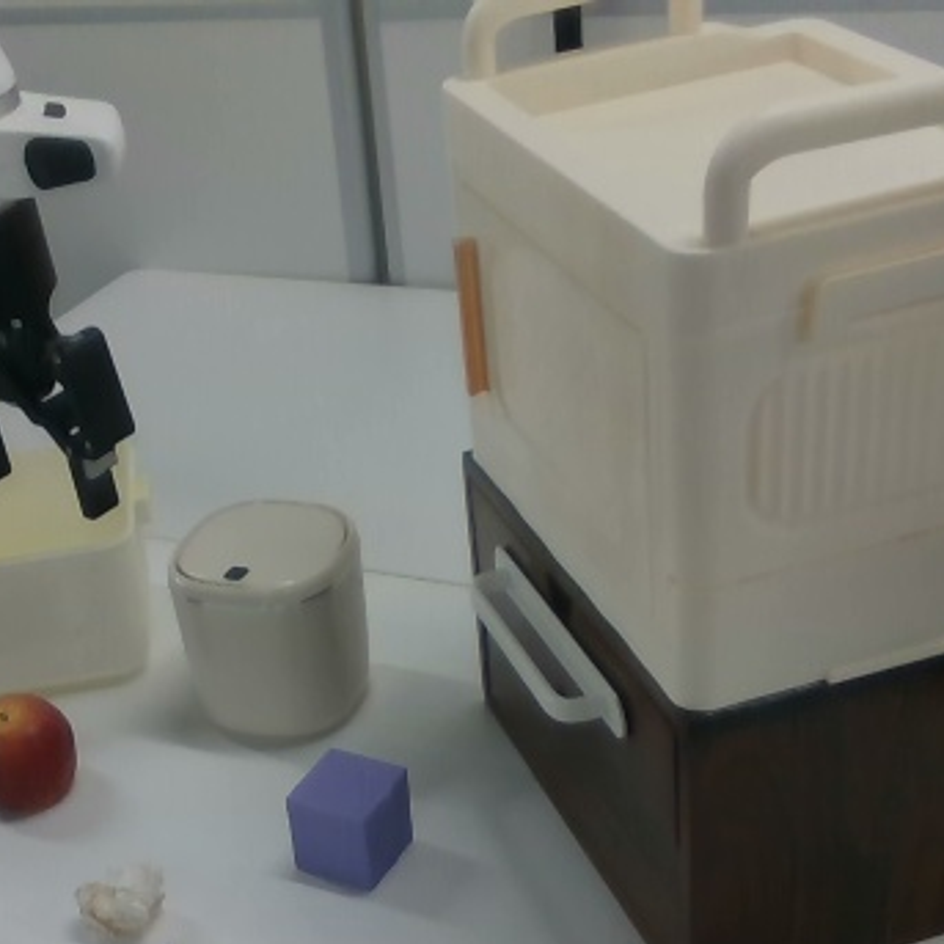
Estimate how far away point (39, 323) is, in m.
0.84
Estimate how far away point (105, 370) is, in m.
0.83
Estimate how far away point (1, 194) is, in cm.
79.0
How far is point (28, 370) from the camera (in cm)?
84.5
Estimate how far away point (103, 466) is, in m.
0.87
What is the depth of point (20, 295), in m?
0.82
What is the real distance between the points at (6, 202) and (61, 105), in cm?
5.3
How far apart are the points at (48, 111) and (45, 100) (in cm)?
2.1
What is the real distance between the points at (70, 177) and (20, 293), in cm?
6.4
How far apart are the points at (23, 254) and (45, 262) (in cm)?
1.8
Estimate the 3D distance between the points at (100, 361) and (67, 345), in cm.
2.0
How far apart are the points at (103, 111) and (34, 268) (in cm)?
8.3
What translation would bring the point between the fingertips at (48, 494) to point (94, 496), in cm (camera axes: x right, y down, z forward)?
3.1, 0.6, -4.3
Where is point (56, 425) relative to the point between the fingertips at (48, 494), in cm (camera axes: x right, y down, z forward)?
1.5, -2.9, -6.5
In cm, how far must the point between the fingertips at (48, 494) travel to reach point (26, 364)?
9.4
